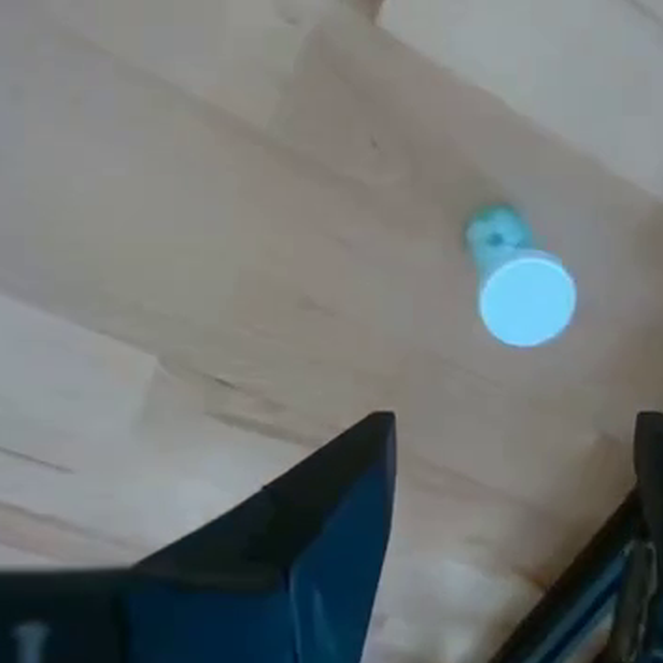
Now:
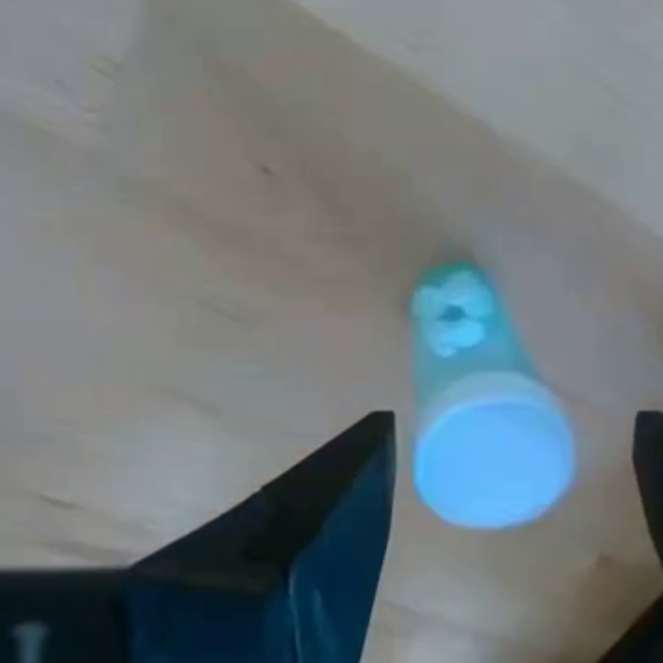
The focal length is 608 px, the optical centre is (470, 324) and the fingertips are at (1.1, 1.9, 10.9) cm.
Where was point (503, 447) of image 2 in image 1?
[538, 287]
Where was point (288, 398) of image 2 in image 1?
[380, 299]
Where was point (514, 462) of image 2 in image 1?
[544, 297]
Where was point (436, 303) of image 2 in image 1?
[484, 232]
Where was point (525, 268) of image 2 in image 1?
[546, 210]
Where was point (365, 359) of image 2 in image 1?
[433, 273]
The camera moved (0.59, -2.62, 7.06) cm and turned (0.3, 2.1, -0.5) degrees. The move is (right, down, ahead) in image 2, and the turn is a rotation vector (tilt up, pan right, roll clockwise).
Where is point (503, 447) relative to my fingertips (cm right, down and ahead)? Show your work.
In image 1: (538, 287)
Lens distortion: small
Corrected for the turn = (538, 287) rotated by (-0.3, -2.1, 0.5) degrees = (516, 291)
Parallax in y = 291 - 447 = -156 px
Pixels from centre = 291 - 324 = -33 px
Depth = (focal length * move down - pixels from centre * move ahead) / parallax = (608 * (-2.62) - (-33) * 7.06) / (-156) = (-1592.96 - (-232.98)) / (-156) = -1359.98 / (-156) = 8.7 cm
Right of the camera = (x - centre x) * depth / focal length = (503 - 470) * 8.7 / 608 = 0.5 cm
Down from the camera = (y - centre y) * depth / focal length = (447 - 324) * 8.7 / 608 = 1.8 cm
Offset = (right, down, depth) - fingertips = (0.5, 1.8, 8.7) - (1.1, 1.9, 10.9) = (-0.6, -0.1, -2.2) cm
If I closed now, would that point be between the fingertips? yes
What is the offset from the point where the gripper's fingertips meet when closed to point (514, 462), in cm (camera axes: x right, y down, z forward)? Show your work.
In image 1: (544, 297)
Lens distortion: small
Corrected for the turn = (544, 297) rotated by (-0.3, -2.1, 0.5) degrees = (522, 301)
Parallax in y = 301 - 462 = -161 px
Pixels from centre = 301 - 324 = -23 px
Depth = (focal length * move down - pixels from centre * move ahead) / parallax = (608 * (-2.62) - (-23) * 7.06) / (-161) = (-1592.96 - (-162.38)) / (-161) = -1430.58 / (-161) = 8.9 cm
Right of the camera = (x - centre x) * depth / focal length = (514 - 470) * 8.9 / 608 = 0.6 cm
Down from the camera = (y - centre y) * depth / focal length = (462 - 324) * 8.9 / 608 = 2.0 cm
Offset = (right, down, depth) - fingertips = (0.6, 2.0, 8.9) - (1.1, 1.9, 10.9) = (-0.5, 0.1, -2.0) cm
If I closed now, would that point be between the fingertips? yes
